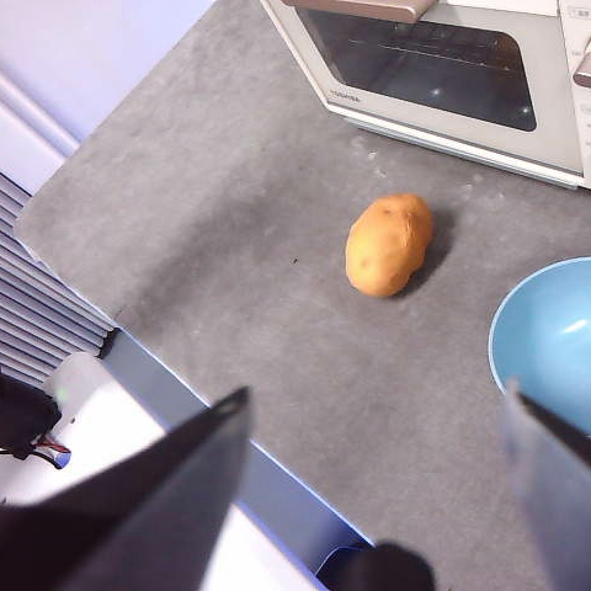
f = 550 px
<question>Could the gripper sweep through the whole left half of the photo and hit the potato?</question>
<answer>No.</answer>
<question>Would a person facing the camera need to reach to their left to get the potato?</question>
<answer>Yes.</answer>
